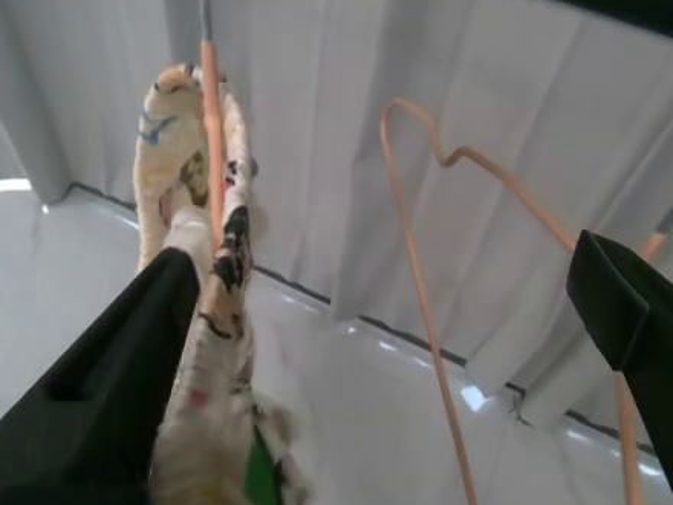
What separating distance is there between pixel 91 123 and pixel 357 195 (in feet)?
2.455

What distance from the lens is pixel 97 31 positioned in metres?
1.082

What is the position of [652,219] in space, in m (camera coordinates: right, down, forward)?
(0.518, -0.054, 0.793)

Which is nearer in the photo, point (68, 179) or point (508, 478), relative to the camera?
point (508, 478)

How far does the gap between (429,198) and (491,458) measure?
609 millimetres

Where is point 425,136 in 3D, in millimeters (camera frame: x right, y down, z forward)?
(166, -213, 914)

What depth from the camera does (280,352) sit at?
3.996 ft

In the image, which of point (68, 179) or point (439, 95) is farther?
point (68, 179)

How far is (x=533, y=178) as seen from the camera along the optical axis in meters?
0.858

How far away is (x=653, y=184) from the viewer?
763 millimetres

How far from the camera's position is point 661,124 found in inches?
27.93

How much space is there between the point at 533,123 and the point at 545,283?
0.331m

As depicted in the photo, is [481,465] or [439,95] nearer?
[439,95]

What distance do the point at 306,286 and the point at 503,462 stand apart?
637mm

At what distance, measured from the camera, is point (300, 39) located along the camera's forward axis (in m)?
0.890

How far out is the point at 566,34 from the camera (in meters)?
0.694

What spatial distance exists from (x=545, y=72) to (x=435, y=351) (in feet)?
2.328

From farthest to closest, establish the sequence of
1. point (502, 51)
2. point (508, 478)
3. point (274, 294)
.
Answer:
point (274, 294), point (508, 478), point (502, 51)

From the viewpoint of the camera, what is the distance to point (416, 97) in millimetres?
872

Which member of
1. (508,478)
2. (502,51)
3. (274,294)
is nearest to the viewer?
(502,51)

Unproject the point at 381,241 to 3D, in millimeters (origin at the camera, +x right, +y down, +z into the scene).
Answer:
(103, -26, 1127)

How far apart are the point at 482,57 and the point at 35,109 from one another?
43.42 inches

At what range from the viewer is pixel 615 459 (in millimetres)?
1132
